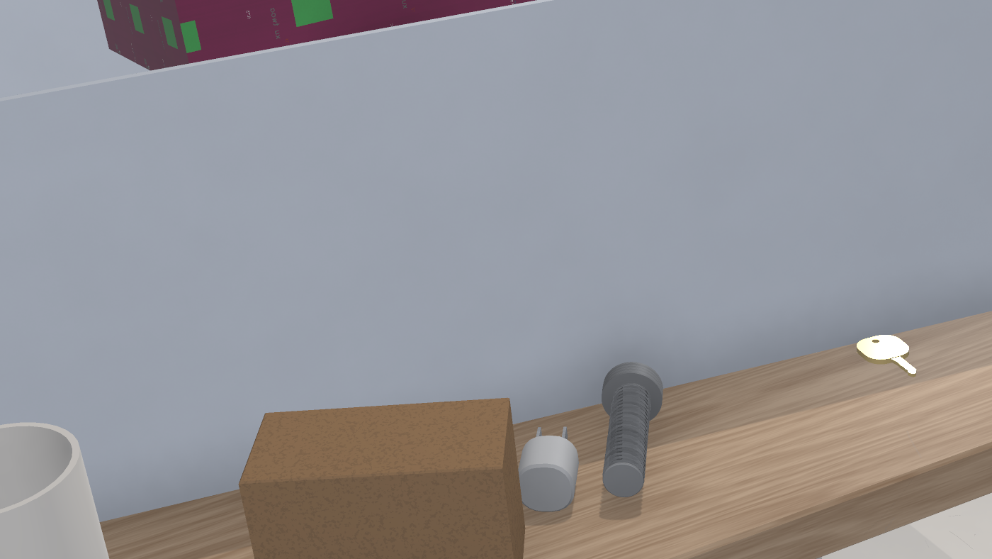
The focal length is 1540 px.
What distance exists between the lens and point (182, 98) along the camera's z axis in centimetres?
69.1

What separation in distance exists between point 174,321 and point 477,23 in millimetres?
201

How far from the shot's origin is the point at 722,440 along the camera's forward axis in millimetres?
770

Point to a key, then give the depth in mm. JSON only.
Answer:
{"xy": [886, 352], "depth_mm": 825}

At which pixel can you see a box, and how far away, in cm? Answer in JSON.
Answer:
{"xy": [386, 483], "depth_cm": 64.5}

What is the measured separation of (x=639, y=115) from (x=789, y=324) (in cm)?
15.4

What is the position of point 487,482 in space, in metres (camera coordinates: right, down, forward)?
(-0.003, 0.084, 0.641)

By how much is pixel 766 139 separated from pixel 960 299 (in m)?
0.162

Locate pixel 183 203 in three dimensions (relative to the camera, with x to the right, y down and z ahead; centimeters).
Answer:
(-14.4, -3.5, 71.1)

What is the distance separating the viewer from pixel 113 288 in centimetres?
71.8

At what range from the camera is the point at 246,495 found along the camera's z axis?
2.138ft

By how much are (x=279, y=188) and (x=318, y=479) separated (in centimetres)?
14.9

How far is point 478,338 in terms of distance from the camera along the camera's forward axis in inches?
30.71

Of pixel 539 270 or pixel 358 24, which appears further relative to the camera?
pixel 358 24

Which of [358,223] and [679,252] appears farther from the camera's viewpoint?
[679,252]

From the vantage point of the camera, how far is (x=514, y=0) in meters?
0.870

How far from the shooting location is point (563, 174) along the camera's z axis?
0.756 meters

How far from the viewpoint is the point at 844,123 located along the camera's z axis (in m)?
0.786
